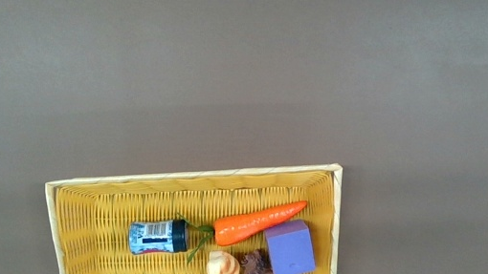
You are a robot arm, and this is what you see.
Does a rightward nudge carry the bottle at (159, 236) toward the centre or away from the centre of the image? -> Toward the centre.
Gust hitting the bottle at (159, 236) on its centre-facing side: would it move left or right in the photo? -> Left.
